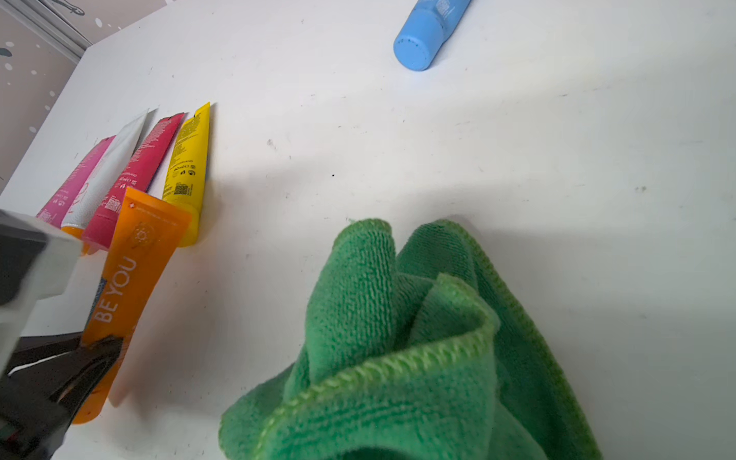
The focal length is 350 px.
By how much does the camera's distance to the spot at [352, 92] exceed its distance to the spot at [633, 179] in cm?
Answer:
7.7
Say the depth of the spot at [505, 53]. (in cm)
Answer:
18.4
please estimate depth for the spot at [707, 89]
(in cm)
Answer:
14.4
